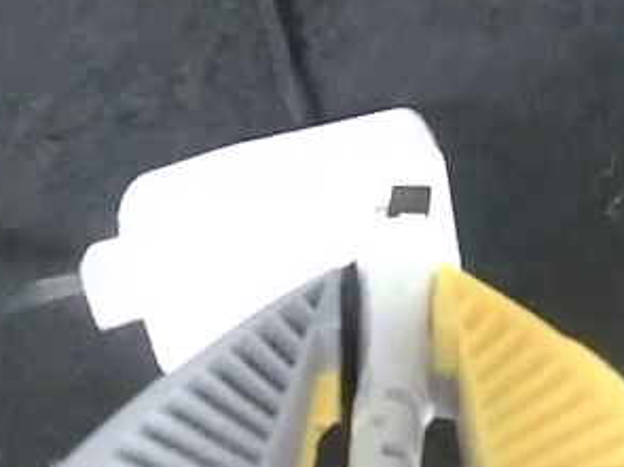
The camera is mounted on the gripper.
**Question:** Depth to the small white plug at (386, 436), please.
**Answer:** 12.4 cm

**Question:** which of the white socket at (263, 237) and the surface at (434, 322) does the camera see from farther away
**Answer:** The white socket at (263, 237)

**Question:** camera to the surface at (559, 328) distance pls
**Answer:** 18.8 cm

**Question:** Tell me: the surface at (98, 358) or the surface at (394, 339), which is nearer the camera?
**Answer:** The surface at (394, 339)

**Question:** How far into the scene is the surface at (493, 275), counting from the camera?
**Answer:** 18.2 cm

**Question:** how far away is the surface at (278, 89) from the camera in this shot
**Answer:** 16.4 cm

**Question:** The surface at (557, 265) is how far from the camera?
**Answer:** 18.2 cm

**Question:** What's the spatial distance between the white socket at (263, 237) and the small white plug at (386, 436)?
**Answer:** 4.2 cm

